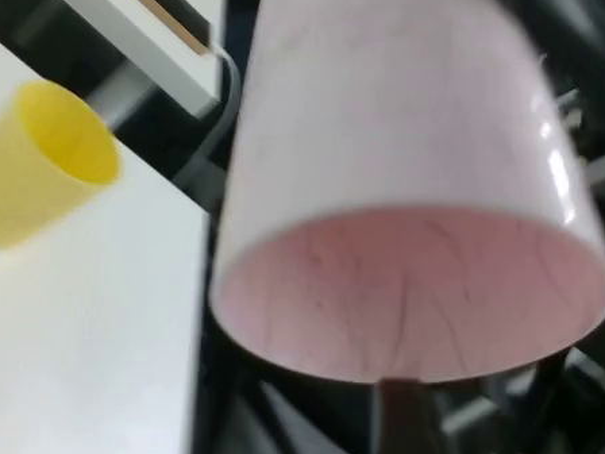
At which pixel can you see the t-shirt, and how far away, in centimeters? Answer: This photo doesn't show any t-shirt.
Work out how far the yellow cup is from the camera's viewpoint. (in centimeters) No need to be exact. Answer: It's about 47 centimeters away.
